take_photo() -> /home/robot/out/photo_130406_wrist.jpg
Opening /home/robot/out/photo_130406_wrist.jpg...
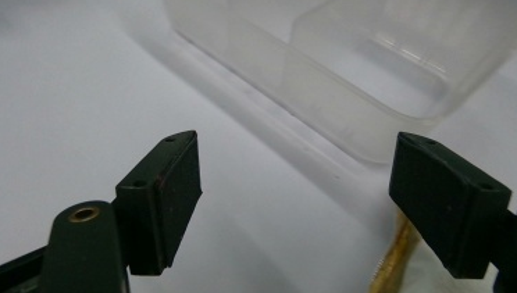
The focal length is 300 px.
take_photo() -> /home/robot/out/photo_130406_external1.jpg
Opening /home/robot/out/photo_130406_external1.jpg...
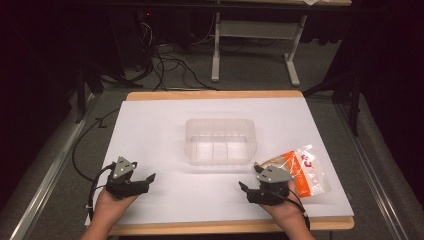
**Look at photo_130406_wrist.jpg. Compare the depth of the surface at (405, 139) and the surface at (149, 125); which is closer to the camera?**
The surface at (405, 139), by the look of it.

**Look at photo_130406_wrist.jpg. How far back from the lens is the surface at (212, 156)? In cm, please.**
I'd estimate 18.2 centimeters.

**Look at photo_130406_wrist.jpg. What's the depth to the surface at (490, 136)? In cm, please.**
20.6 centimeters from the camera.

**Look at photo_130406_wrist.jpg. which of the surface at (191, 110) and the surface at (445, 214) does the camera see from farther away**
The surface at (191, 110) is further.

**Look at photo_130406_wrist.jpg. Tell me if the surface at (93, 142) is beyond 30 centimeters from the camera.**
No.

